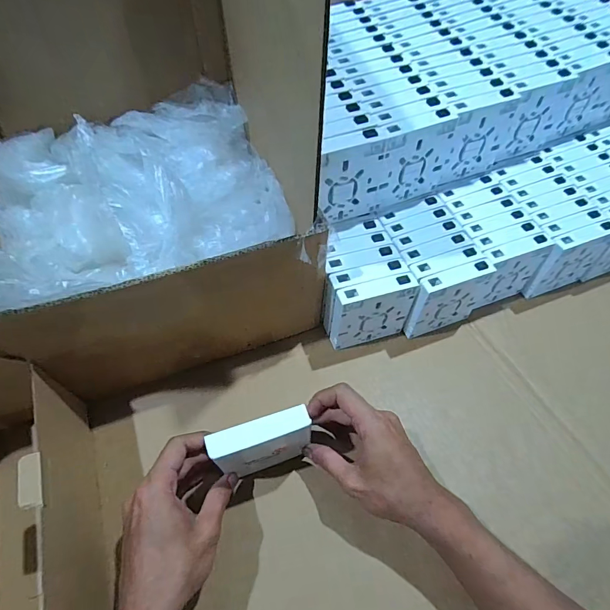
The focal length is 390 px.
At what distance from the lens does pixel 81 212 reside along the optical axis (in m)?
0.405

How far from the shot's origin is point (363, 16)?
0.540 metres

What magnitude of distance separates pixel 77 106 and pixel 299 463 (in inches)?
18.24

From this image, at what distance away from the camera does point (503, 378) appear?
43.1 cm

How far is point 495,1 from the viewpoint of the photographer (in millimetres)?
579

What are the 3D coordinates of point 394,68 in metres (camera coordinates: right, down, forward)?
(0.099, -0.252, 0.475)

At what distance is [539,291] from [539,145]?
190mm

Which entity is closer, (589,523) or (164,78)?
(589,523)

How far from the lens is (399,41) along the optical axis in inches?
20.10

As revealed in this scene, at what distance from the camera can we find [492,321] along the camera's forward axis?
47.7 cm

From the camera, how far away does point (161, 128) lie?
49.1 cm

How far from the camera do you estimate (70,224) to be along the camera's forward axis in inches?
15.56

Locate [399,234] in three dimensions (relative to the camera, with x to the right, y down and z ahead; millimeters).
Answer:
(106, -73, 450)

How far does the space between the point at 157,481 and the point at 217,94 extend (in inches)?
18.16

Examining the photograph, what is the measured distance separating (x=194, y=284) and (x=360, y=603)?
0.309m

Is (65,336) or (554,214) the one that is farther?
(554,214)

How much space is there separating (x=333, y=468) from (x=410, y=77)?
42.2 centimetres

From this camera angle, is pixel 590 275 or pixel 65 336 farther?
pixel 590 275

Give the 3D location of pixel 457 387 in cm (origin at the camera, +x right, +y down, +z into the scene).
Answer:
(17.2, 9.6, 42.6)

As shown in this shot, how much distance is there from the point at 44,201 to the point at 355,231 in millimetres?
315

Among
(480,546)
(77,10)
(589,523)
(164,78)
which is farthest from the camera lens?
(164,78)

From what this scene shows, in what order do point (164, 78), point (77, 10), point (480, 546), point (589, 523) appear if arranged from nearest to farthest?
point (480, 546) → point (589, 523) → point (77, 10) → point (164, 78)

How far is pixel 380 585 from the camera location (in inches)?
11.90
